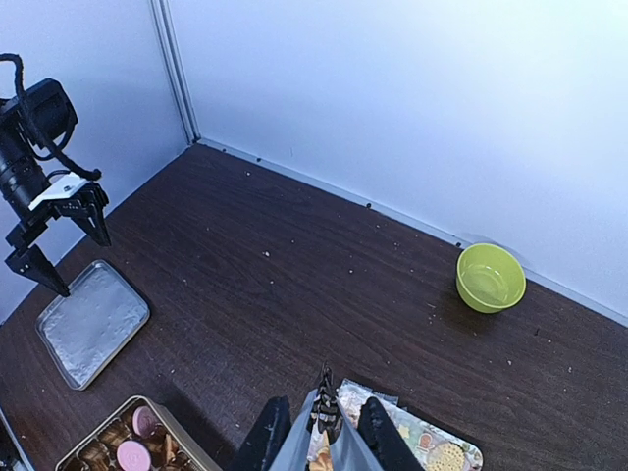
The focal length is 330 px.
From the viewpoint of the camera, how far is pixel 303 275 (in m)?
0.511

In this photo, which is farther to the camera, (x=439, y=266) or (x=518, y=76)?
(x=439, y=266)

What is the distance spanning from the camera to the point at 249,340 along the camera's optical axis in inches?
17.32

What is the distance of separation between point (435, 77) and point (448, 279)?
1.002 ft

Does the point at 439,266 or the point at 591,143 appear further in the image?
the point at 439,266

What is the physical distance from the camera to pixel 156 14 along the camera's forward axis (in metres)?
0.537

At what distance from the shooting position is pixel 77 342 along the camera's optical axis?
0.418m

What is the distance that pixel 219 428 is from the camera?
0.358 m

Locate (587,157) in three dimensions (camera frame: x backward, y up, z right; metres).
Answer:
(-0.339, 0.102, 0.361)

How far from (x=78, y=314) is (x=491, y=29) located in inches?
29.13

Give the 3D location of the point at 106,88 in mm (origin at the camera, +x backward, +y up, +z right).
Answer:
(-536, 292, -430)

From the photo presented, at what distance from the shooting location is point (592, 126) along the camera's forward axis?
1.017 ft

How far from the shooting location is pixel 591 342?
0.402m

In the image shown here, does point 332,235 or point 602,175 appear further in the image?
point 332,235

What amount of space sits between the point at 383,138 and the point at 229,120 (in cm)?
36.2

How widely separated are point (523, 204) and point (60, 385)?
2.535ft

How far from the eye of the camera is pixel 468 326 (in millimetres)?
444

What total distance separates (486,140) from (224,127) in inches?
21.79

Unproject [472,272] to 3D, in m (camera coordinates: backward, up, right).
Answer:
(-0.483, -0.061, 0.240)

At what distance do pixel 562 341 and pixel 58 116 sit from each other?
0.755 m

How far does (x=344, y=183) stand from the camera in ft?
2.076
